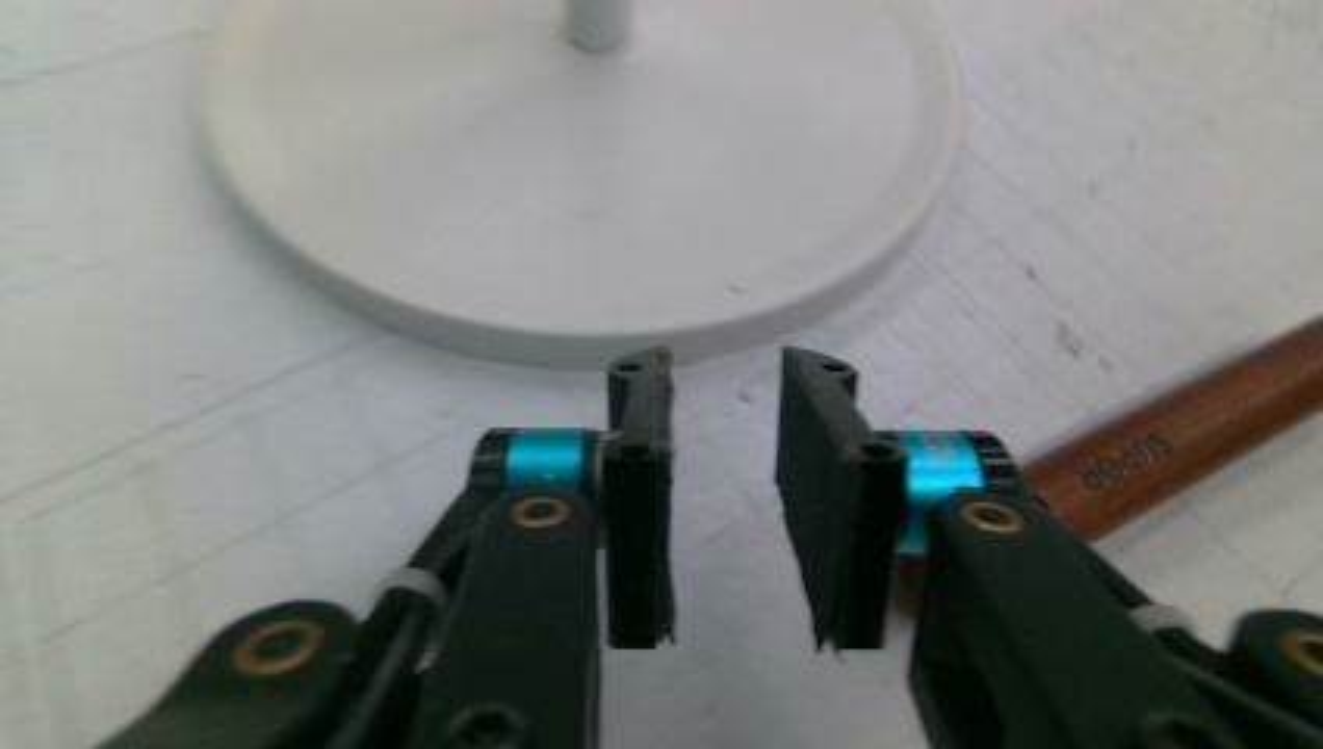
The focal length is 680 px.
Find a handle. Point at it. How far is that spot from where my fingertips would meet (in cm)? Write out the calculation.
Where the fingertips would meet: at (719, 419), depth: about 11.4 cm
Handle: at (1187, 438), depth: about 13.4 cm
Forward = object depth - fingertip depth = 13.4 - 11.4 = 2.0 cm
Right of the fingertips: about 9.5 cm
Down from the fingertips: about 0.5 cm
Total distance = sqrt(forward^2 + right^2 + down^2) = sqrt(2.0^2 + 9.5^2 + 0.5^2) = 9.7 cm
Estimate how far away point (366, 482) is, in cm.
13.6
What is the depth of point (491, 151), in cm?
17.0
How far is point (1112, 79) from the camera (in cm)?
22.1
